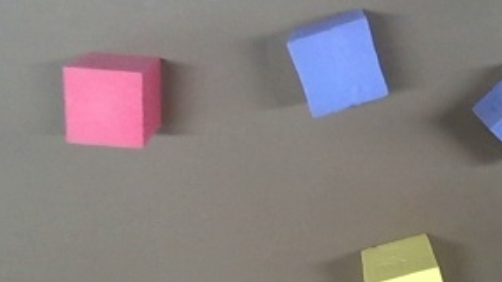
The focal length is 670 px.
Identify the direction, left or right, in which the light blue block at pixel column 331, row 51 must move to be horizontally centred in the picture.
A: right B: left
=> B
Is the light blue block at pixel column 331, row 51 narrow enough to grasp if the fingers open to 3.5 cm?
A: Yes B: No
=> B
